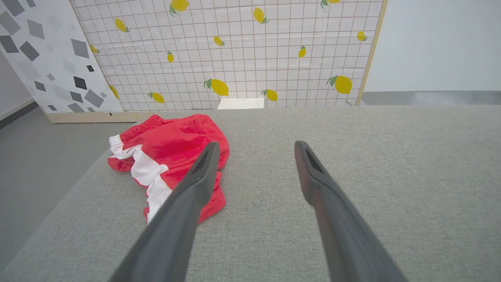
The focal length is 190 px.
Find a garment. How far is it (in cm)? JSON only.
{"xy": [157, 149], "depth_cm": 26.0}
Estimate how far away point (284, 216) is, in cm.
22.5
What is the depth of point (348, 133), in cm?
34.3
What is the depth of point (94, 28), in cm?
82.1
